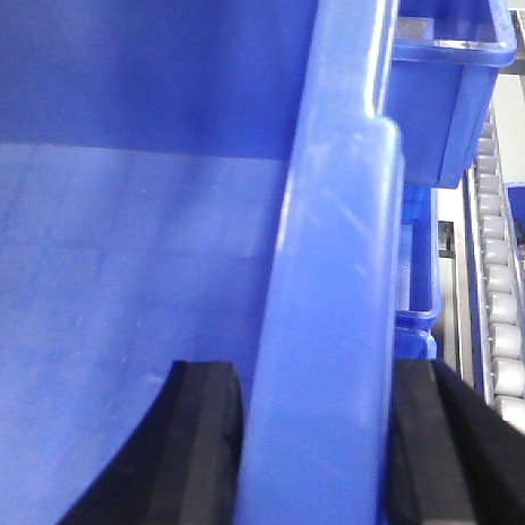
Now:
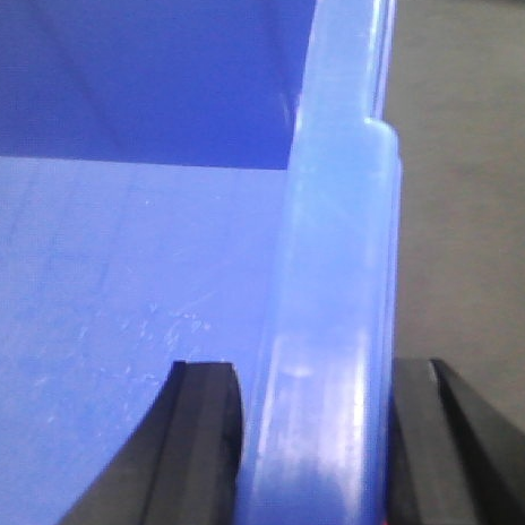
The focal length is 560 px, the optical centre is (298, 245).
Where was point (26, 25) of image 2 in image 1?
[18, 7]
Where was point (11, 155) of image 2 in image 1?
[8, 141]
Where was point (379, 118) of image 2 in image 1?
[382, 111]
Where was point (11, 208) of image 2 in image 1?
[8, 196]
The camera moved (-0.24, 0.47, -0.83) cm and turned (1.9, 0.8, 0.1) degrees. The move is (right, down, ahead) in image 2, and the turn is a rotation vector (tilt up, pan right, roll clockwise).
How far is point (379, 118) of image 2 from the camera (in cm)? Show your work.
Same point in image 1: (382, 111)
Lens distortion: small
With the camera's turn undone = (382, 111) rotated by (-1.9, -0.8, -0.1) degrees = (373, 131)
Parallax in y = 131 - 118 = 13 px
Pixels from centre = 131 - 245 = -114 px
Depth = (focal length * move down - pixels from centre * move ahead) / parallax = (560 * 0.47 - (-114) * (-0.83)) / 13 = (263.2 - 94.62) / 13 = 168.58 / 13 = 13.0 cm
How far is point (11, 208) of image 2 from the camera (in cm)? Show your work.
Same point in image 1: (8, 196)
Lens distortion: small
With the camera's turn undone = (8, 196) rotated by (-1.9, -0.8, -0.1) degrees = (-1, 215)
Parallax in x = -1 - 11 = -12 px
Pixels from centre = -1 - 298 = -299 px
Depth = (focal length * move right - pixels from centre * move ahead) / parallax = (560 * (-0.24) - (-299) * (-0.83)) / (-12) = (-134.4 - 248.17) / (-12) = -382.57 / (-12) = 31.9 cm
